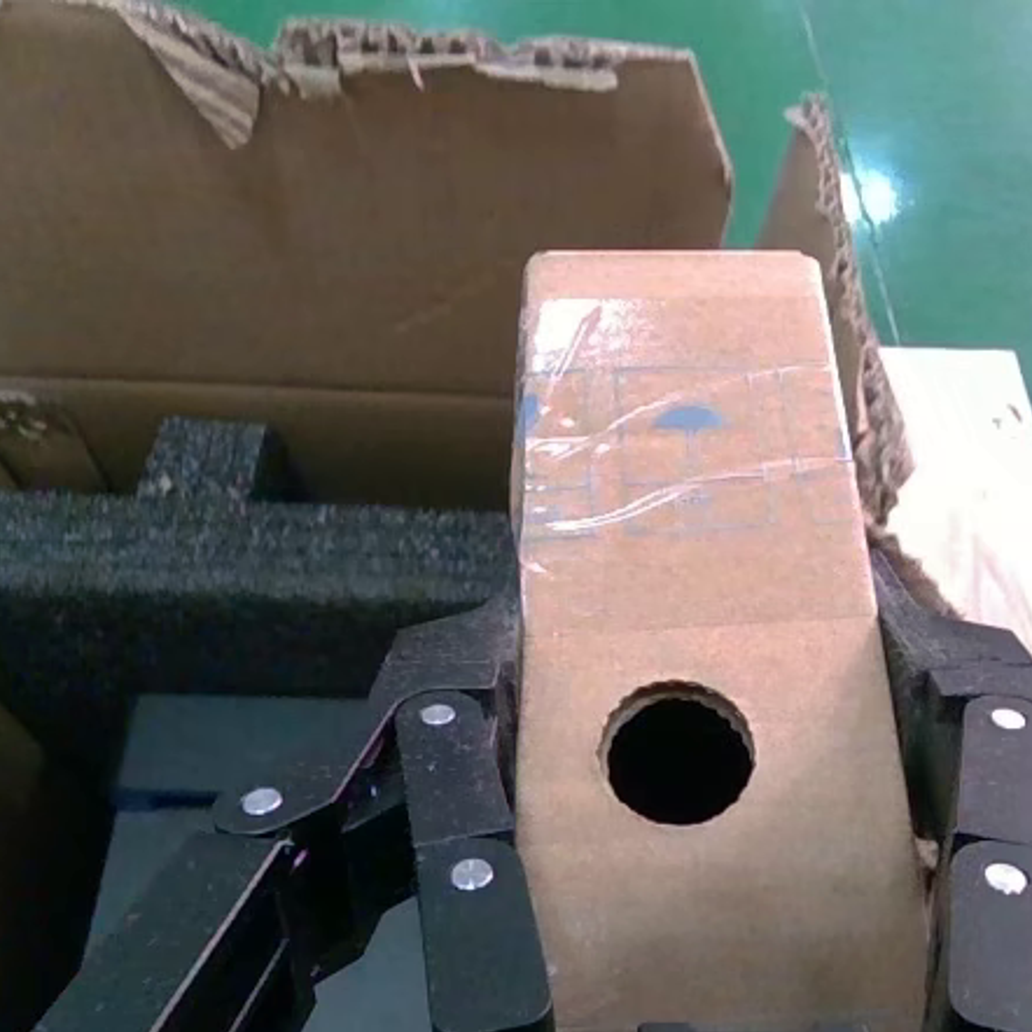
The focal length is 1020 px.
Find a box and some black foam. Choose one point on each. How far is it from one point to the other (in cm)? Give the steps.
Box: pixel (211, 227), depth ≈ 32.1 cm
Black foam: pixel (178, 589), depth ≈ 35.4 cm
Difference in the image plane ≈ 11.8 cm
Depth difference = 35.4 − 32.1 = 3.3 cm
Total distance = √(difference in the image plane² + depth difference²) = √(11.8² + 3.3²) = 12.3 cm
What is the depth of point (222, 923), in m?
0.09
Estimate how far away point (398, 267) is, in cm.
33.8
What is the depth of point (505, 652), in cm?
13.0
